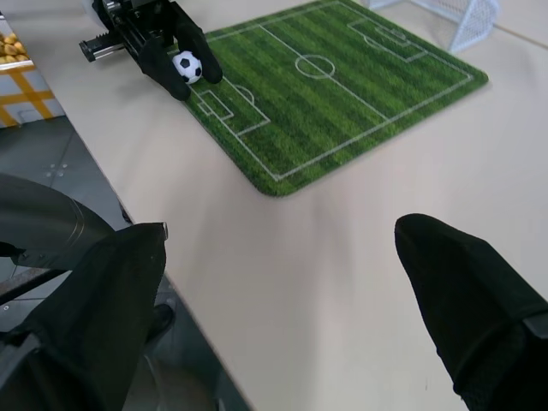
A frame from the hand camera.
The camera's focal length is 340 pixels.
1. what depth is the spot at pixel [463, 53] at
32.3 cm
2. How far away does the spot at pixel [476, 38] sit from the point where this was shot?
32.9 cm
3. Estimate the true distance between the spot at pixel [476, 38] and the spot at pixel [463, 53].
2.5 cm
4. depth from camera for the spot at pixel [493, 317]
6.2 cm
5. Can you tell how far the spot at pixel [525, 296] is from the camera?
6.1 cm
6. Depth-wise, which is further back, the spot at pixel [248, 216] or the spot at pixel [465, 21]?
The spot at pixel [465, 21]
7. So how far away from us is the spot at pixel [209, 320] in this picture?
16.7 cm
